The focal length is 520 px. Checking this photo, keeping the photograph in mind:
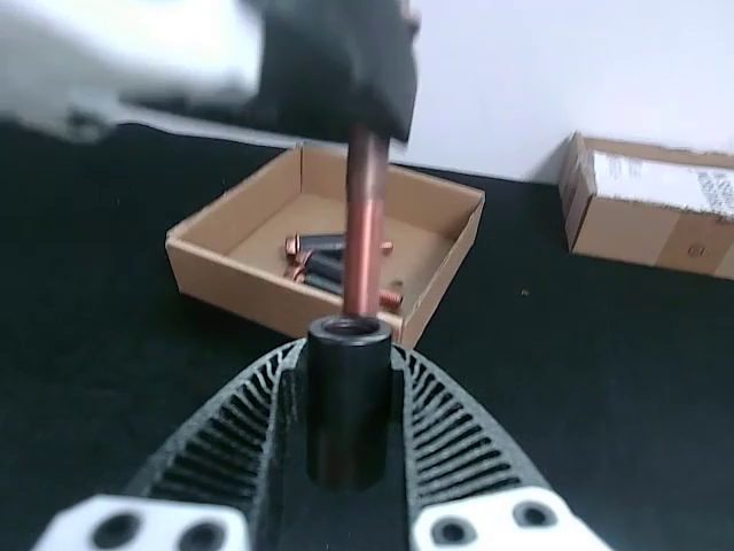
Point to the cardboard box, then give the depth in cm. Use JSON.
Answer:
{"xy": [264, 286], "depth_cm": 29.4}

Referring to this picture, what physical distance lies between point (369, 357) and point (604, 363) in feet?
0.79

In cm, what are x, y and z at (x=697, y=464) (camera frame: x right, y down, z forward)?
(16.1, 9.5, 26.2)

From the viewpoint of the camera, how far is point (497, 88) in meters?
0.44

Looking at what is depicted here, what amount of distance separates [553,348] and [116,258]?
0.973 ft

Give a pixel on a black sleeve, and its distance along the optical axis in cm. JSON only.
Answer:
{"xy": [346, 396], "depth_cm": 11.7}

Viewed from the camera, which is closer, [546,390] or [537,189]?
[546,390]

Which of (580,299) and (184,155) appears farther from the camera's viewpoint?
(184,155)

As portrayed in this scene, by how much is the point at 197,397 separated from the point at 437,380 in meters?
0.20

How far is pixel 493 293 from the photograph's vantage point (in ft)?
1.18

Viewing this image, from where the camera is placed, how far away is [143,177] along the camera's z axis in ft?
1.47

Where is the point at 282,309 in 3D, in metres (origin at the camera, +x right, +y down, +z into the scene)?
(-0.056, 0.019, 0.300)

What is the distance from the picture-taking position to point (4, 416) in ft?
0.83

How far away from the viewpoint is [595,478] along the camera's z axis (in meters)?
0.25

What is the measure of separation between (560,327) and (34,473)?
0.971 feet

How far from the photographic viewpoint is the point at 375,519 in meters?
0.23

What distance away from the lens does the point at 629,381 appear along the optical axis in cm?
30.3

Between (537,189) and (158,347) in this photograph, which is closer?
(158,347)

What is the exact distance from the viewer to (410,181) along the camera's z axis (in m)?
0.39
